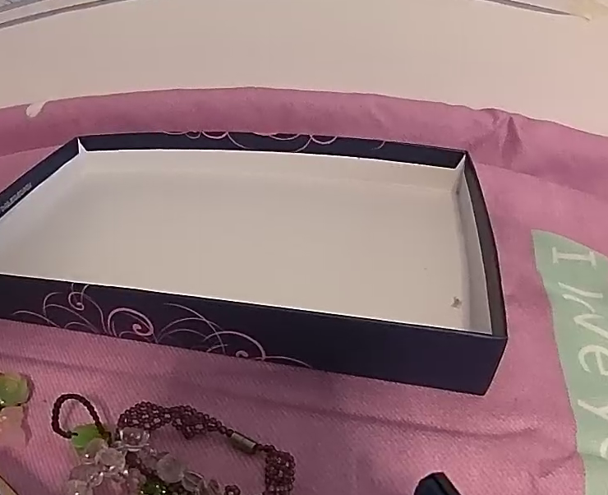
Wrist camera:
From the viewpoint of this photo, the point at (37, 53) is 43cm away.
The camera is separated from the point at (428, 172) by 34cm.
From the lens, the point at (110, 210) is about 32cm away.
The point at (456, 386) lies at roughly 19cm from the camera.
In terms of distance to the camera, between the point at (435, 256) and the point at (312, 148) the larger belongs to the point at (312, 148).
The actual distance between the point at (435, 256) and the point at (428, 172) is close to 8cm.
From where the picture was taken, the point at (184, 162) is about 36cm away.
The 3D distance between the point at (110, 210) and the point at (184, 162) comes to 7cm.
